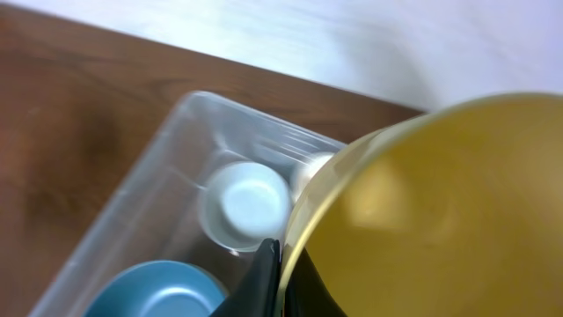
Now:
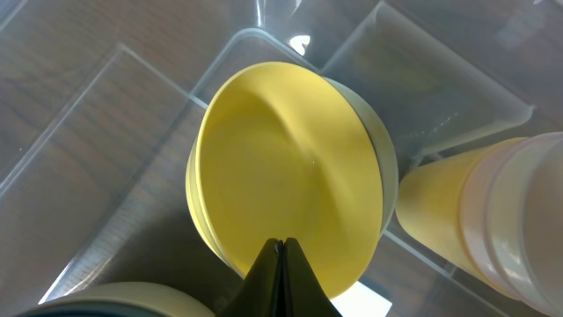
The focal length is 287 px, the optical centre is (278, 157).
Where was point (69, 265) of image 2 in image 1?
hidden
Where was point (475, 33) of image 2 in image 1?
[334, 127]
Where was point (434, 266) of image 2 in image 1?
hidden
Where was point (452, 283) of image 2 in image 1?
hidden
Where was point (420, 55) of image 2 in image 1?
[276, 148]
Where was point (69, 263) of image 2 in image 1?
hidden
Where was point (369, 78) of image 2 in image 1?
[271, 160]
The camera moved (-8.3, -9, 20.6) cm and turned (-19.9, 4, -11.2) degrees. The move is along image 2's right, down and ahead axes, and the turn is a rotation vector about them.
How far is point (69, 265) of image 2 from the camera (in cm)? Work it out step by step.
Same point in image 1: hidden, so can't triangulate
Depth ≈ 20.1 cm
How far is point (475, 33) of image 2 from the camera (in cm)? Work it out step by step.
Same point in image 1: (334, 127)
Lens distortion: small
Corrected for the turn = (334, 127) rotated by (19.9, -4, 11.2) degrees = (333, 31)
Shift in x = 333 − 475 = -142 px
Pixels from centre = 333 − 278 = 55 px
Depth = (focal length × move right − pixels from centre × move ahead) / shift = (287 × (-8.3) − 55 × 20.6) / (-142) = (-2382.1 − 1133) / (-142) = -3515.1 / (-142) = 24.8 cm
